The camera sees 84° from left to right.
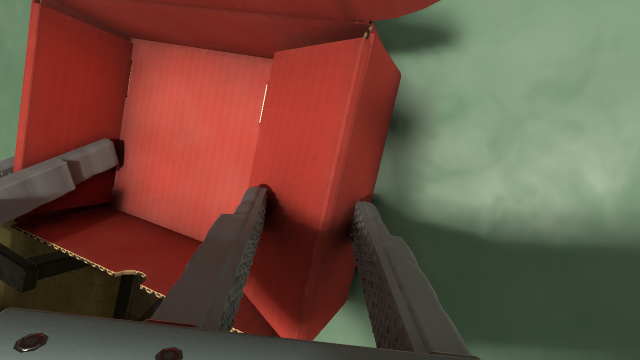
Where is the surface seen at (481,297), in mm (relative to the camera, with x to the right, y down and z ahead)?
(102, 74, 226)

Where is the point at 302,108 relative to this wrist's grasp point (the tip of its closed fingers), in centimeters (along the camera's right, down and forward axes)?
(-0.3, -5.7, -1.8)

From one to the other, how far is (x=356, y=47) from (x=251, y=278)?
0.143m

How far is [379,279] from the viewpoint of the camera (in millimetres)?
134

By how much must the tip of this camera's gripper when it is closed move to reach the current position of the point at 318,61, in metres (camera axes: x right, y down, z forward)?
(0.005, -0.080, -0.026)

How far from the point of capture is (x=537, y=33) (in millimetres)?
209

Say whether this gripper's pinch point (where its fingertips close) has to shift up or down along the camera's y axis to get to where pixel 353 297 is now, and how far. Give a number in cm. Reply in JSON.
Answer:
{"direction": "down", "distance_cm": 6.5}

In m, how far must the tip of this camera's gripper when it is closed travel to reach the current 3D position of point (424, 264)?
0.089

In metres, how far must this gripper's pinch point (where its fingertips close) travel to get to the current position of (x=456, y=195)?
0.096

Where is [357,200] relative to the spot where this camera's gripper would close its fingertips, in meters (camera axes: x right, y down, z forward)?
(0.028, -0.007, 0.003)

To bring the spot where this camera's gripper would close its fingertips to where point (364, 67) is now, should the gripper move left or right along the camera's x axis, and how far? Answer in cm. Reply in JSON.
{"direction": "right", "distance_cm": 2.7}

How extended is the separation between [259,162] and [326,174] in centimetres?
6.6

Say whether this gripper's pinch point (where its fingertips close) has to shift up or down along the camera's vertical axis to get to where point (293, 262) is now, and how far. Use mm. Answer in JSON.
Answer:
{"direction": "down", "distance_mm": 23}

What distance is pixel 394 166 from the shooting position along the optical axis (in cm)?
24.2

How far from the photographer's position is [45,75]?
25.9 centimetres

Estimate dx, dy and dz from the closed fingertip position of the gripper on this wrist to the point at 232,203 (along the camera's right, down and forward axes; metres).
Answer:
(-0.064, -0.001, 0.080)

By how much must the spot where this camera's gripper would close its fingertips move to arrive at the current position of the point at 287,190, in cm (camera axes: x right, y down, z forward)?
(-1.1, -1.4, -1.5)

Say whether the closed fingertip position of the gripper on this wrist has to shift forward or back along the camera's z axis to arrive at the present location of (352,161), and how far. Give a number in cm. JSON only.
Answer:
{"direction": "back", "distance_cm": 2.6}

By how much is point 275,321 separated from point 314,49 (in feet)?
0.475

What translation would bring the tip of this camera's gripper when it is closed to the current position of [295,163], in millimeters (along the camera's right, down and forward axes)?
(-7, -28, -18)
